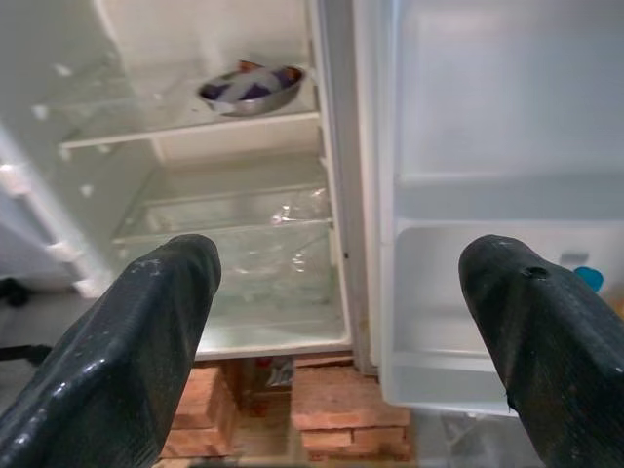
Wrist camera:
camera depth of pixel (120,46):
73.2 cm
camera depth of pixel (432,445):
83.2 cm
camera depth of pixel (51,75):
57.1 cm
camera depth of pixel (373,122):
32.6 cm
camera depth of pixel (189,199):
79.3 cm
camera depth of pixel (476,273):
9.4 cm
